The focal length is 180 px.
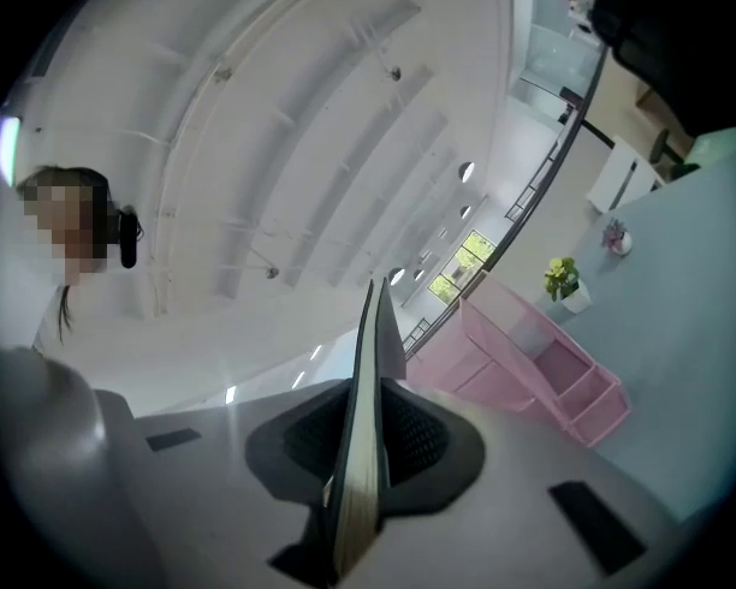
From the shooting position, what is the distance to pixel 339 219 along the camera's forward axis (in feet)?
11.996

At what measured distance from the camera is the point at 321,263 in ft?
14.022

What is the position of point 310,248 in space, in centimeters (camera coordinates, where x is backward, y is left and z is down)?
(-357.7, 117.0, -94.6)

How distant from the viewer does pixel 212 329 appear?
8.032 ft

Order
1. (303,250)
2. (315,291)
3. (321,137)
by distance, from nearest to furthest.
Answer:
(321,137) < (303,250) < (315,291)

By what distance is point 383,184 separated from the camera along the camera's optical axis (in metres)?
3.804

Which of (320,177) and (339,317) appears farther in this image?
(339,317)

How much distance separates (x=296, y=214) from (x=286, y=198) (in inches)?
14.84

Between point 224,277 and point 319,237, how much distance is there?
1.844m

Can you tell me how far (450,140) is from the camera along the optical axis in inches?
138.21

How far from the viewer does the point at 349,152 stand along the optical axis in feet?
8.694

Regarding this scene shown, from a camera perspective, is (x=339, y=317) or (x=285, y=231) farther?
(x=339, y=317)

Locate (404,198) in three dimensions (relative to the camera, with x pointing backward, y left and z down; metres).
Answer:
(-4.425, -0.961, -2.532)

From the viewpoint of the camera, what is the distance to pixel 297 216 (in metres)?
2.906

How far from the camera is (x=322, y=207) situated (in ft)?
10.394

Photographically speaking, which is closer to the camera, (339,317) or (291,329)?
(291,329)

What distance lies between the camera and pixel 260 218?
87.19 inches

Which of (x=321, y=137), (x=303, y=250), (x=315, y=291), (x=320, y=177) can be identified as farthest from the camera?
(x=315, y=291)

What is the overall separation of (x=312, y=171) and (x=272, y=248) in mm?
1425

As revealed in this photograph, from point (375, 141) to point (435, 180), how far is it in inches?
103.31

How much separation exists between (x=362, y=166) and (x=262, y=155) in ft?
5.660

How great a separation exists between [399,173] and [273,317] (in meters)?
4.302

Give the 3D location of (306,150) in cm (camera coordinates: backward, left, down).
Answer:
(-211.6, 89.0, -203.6)
